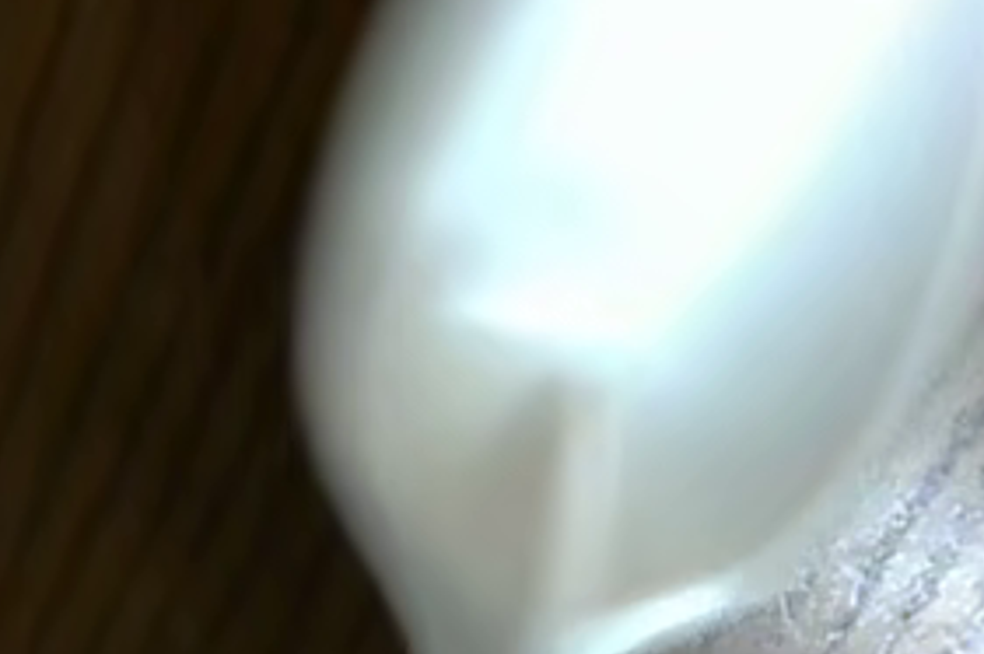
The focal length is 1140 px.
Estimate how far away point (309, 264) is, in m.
0.071
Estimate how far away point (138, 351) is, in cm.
7.7
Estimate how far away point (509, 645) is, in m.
0.080
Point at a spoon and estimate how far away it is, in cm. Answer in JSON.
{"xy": [737, 89], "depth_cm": 6.6}
